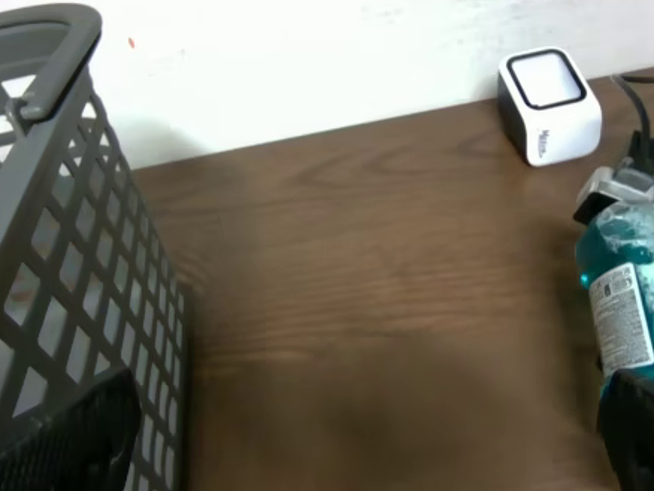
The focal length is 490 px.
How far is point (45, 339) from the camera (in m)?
0.22
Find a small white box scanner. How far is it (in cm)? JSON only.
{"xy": [548, 105], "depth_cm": 53.4}
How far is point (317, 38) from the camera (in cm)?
59.5
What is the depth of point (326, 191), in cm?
58.1
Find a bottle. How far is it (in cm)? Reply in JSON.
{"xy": [624, 244], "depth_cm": 28.1}
